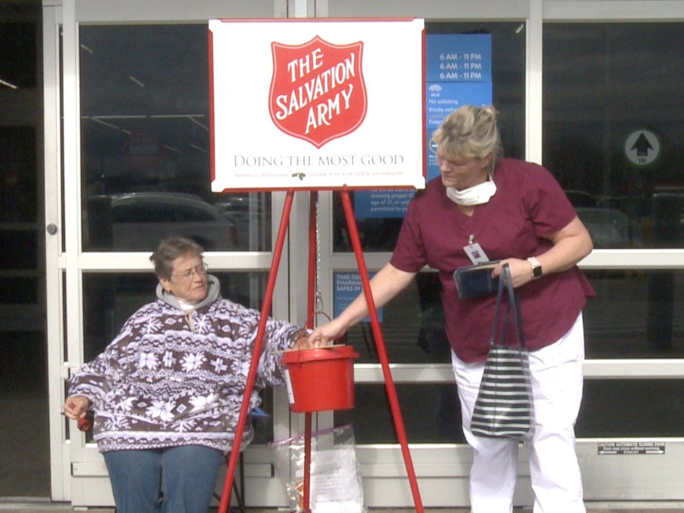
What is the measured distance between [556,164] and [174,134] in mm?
1588

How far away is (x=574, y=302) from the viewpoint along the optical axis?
3.31 meters

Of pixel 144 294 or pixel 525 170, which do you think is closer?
pixel 525 170

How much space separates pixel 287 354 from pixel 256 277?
33.4 inches

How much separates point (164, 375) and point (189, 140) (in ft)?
3.51

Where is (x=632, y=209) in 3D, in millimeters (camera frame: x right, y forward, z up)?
(1208, 4158, 196)

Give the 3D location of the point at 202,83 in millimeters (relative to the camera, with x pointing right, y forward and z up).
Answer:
(-578, 4093, 718)

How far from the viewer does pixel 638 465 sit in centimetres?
419

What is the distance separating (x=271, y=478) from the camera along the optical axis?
414 cm

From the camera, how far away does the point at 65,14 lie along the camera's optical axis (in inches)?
157

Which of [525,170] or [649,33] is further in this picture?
[649,33]

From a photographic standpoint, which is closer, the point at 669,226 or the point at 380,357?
the point at 380,357

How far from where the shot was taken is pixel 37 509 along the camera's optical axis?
4215 mm

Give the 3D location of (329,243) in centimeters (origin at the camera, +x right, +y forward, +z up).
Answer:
(-5, 408, 5)

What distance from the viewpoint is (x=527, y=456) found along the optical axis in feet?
13.6

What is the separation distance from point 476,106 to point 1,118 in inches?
267

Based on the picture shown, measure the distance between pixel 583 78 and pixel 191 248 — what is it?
178 cm

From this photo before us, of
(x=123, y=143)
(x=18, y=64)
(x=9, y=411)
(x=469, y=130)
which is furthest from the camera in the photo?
(x=18, y=64)

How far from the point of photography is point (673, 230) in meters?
4.16

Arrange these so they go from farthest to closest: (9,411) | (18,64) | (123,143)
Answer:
(18,64) → (9,411) → (123,143)

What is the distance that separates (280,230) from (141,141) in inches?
40.9

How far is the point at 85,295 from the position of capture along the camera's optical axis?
13.4 feet

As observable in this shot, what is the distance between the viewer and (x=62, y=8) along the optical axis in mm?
4001
